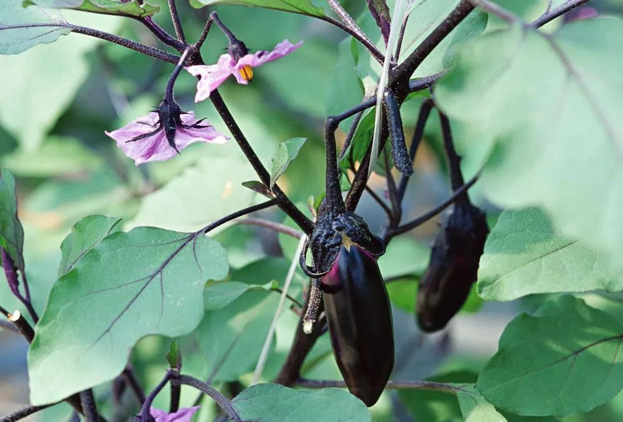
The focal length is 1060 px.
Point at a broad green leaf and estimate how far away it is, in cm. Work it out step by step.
Pixel: (119, 305)
Endpoints: (30, 378), (209, 238)
Size in pixels = √((209 − 30)² + (378 − 238)²) = 227 px
True size ≈ 12.4 cm
Depth = focal length × true size / size in pixels = 1060 × 12.4 / 227 = 57.9 cm
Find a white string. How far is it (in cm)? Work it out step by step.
Pixel: (277, 314)
Endpoints: (253, 384), (303, 236)
Size in pixels = √((303 − 253)² + (384 − 236)²) = 156 px
True size ≈ 10.0 cm
Depth = focal length × true size / size in pixels = 1060 × 10.0 / 156 = 67.9 cm
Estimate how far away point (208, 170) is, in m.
0.840
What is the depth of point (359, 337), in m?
0.601
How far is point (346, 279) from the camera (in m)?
0.595
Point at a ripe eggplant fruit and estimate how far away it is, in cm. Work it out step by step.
Pixel: (359, 322)
Endpoints: (348, 248), (370, 404)
Size in pixels = √((370 − 348)² + (404 − 248)²) = 158 px
True size ≈ 9.0 cm
Depth = focal length × true size / size in pixels = 1060 × 9.0 / 158 = 60.4 cm
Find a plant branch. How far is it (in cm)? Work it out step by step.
Pixel: (389, 384)
Endpoints: (296, 383), (463, 389)
Size in pixels = √((463 − 296)² + (389 − 383)²) = 167 px
True size ≈ 11.3 cm
Depth = focal length × true size / size in pixels = 1060 × 11.3 / 167 = 71.7 cm
